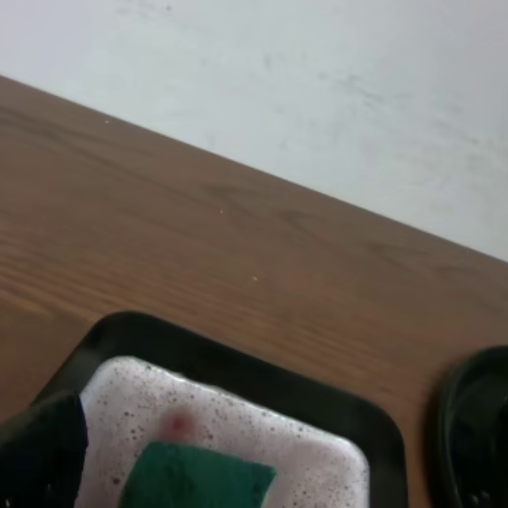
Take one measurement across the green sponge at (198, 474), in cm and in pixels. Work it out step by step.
Physical size ≈ 7.0 cm
Edge pixels: (130, 474), (275, 474)
Size in pixels = 275 - 130 = 145 px
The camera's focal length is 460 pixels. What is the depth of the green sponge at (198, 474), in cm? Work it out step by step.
Depth = focal length · physical size / size in pixels = 460 · 7.0 / 145 = 22.2 cm
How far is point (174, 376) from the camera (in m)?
0.274
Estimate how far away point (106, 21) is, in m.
0.495
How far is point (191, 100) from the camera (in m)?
0.542
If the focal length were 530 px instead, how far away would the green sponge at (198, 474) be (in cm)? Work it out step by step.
Depth = focal length · physical size / size in pixels = 530 · 7.0 / 145 = 25.6 cm
